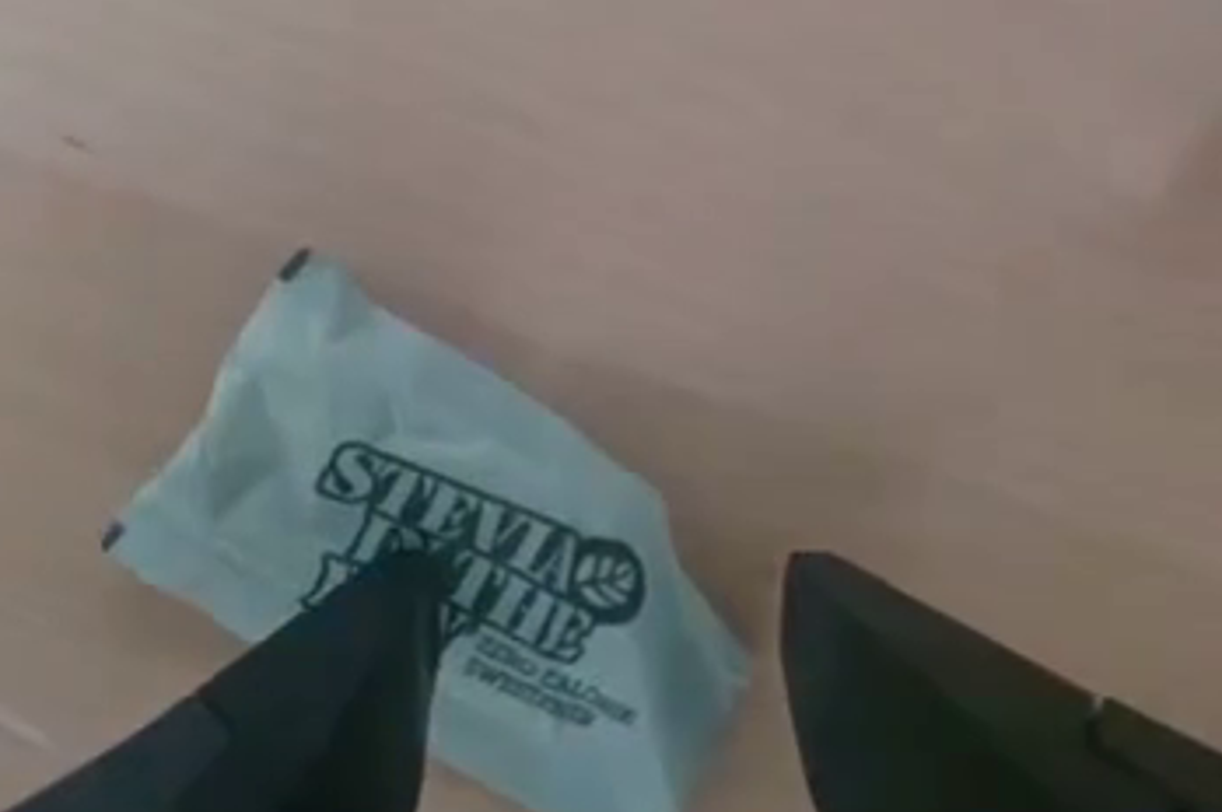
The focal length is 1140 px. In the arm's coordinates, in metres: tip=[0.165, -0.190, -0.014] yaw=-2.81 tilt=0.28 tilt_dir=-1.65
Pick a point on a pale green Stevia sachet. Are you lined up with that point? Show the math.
Pale green Stevia sachet: pixel (484, 467)
Spot straight below the gripper: (602, 628)
Offset right in the image: about -0.013 m
Offset up in the image: about 0.017 m
Image right, in the arm's axes = (cos(yaw), sin(yaw)) = (cos(-2.81), sin(-2.81)) = (-0.946, -0.326)
Image up, in the arm's axes = (-sin(yaw), cos(yaw)) = (0.326, -0.946)
Move = offset right * image right + offset up * image up = -0.013 * (-0.946, -0.326) + 0.017 * (0.326, -0.946) = (0.018, -0.012) m
Goal = tip + move = (0.165, -0.190) + (0.018, -0.012) = (0.183, -0.202) m
Length of the move = sqrt(0.018^2 + (-0.012)^2) = 0.022 m
Lined up (within 0.02 m)? 0.022 >= 0.02, so no
